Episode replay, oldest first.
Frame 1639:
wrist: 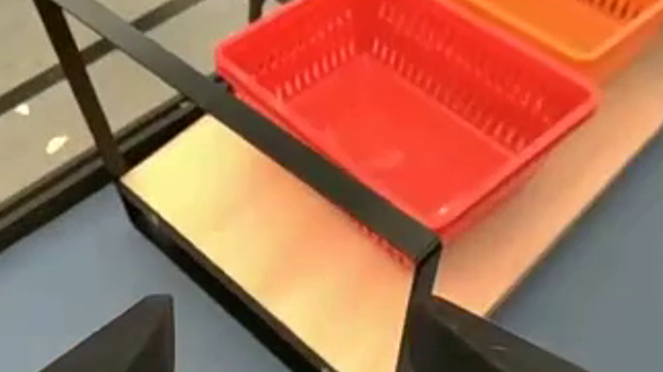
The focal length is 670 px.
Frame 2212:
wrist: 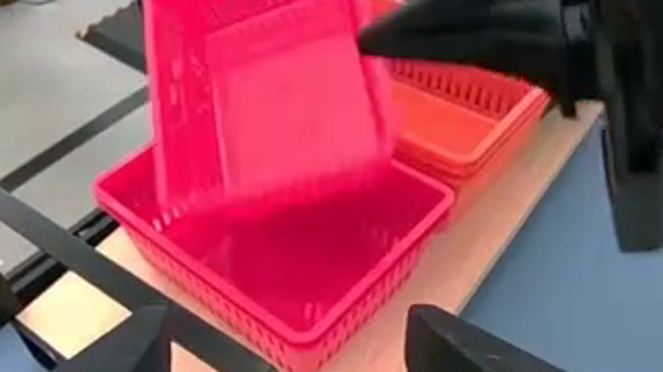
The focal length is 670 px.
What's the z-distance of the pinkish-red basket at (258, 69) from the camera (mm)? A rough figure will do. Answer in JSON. {"result_mm": 395}
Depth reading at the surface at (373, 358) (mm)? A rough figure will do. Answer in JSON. {"result_mm": 335}
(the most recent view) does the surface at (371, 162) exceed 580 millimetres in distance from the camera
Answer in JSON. {"result": false}
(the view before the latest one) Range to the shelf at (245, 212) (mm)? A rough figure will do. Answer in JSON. {"result_mm": 357}
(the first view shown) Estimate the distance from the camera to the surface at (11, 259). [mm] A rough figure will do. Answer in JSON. {"result_mm": 388}
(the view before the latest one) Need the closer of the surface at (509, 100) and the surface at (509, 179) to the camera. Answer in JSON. {"result": "surface at (509, 179)"}
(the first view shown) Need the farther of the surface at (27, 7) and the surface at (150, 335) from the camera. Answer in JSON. {"result": "surface at (27, 7)"}
